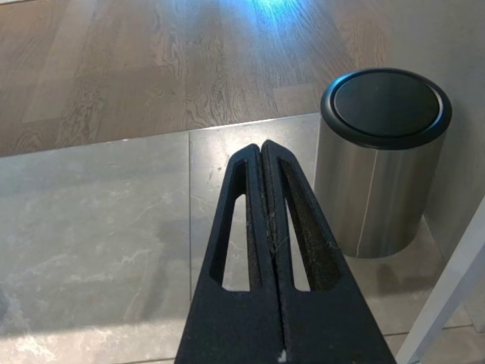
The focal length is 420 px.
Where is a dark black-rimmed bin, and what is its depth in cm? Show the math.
Pixel: (385, 108)
Edge pixels: (318, 145), (432, 179)
Span in pixels = √((432 - 318)² + (179 - 145)²) = 119 px
Actual span ≈ 19.1 cm
Distance from the camera = focal length × actual span / span in pixels = 420 × 19.1 / 119 = 67.4 cm
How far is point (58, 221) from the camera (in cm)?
95.7
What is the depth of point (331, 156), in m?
0.699
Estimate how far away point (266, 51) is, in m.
1.294
